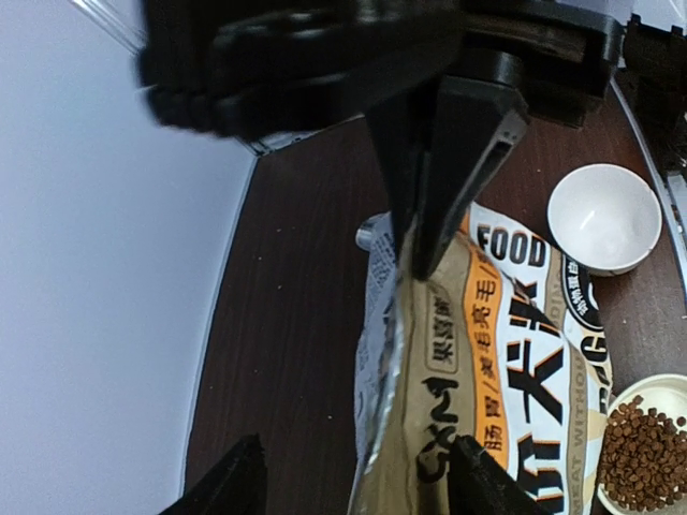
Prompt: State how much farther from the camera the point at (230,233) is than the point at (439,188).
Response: 0.610 metres.

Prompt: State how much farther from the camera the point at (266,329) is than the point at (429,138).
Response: 0.424 metres.

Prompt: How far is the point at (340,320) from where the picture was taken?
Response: 0.475 metres from the camera.

